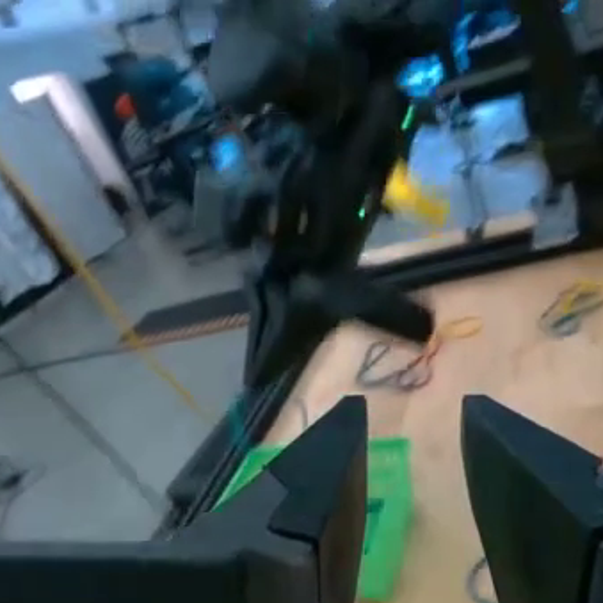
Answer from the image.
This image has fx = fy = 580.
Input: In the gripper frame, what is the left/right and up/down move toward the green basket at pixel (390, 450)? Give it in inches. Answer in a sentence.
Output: The gripper should go 0.2 inches right and 7.3 inches down.
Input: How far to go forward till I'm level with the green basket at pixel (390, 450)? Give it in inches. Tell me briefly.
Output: About 11.4 inches along the axis.
